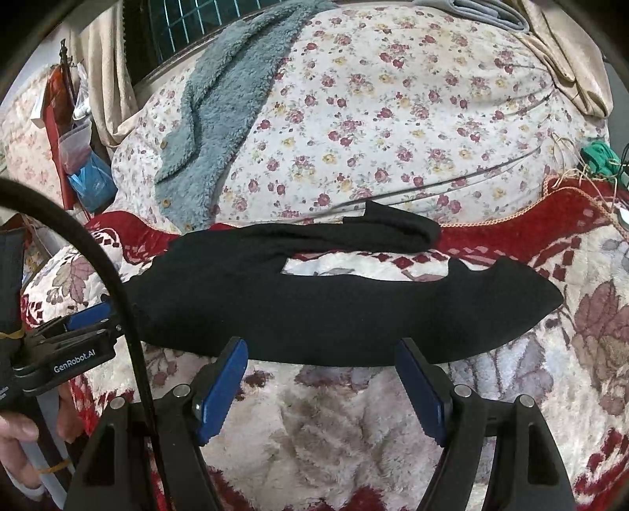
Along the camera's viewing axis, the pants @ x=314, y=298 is 25.2 centimeters out.
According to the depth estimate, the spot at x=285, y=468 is 13.7 centimeters from the camera.
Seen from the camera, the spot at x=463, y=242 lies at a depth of 34.4 centimeters.
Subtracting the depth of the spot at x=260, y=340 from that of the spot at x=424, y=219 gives 12.8 centimeters.
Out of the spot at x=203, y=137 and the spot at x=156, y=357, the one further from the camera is the spot at x=203, y=137.
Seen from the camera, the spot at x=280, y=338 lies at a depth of 22.2 centimeters.
